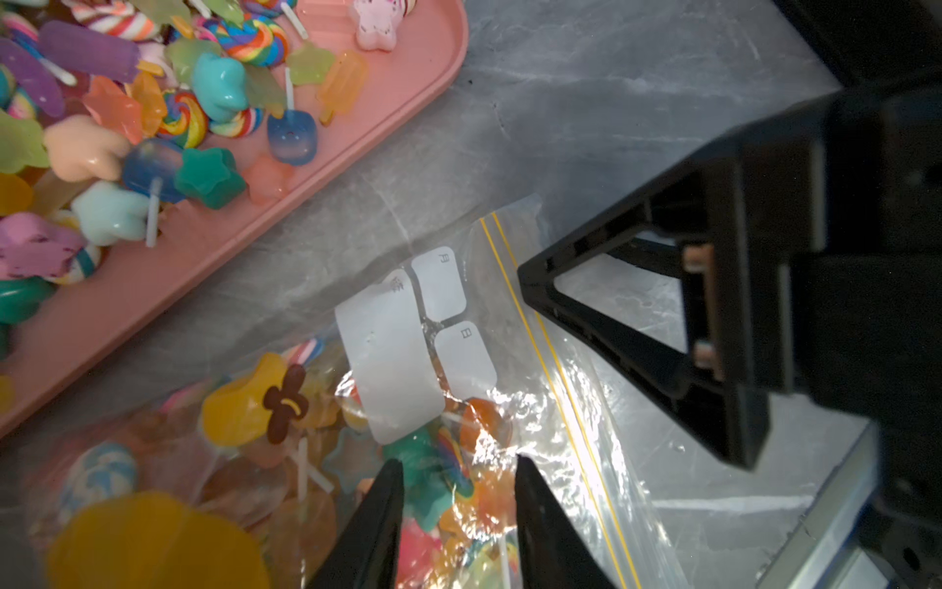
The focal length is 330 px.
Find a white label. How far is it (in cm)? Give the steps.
Location: (378, 317)
Edges: (351, 369), (426, 346)
Apparent span = √((426 − 351)² + (369 − 346)²) = 78 px
Real span ≈ 2.7 cm
Depth = focal length × real span / apparent span = 330 × 2.7 / 78 = 11.4 cm
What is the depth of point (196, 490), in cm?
9.8
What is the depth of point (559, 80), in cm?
17.2
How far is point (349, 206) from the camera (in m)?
0.150
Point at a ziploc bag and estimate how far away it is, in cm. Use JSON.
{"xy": [211, 489], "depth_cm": 9.8}
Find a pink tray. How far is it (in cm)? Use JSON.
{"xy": [96, 311], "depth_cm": 12.9}
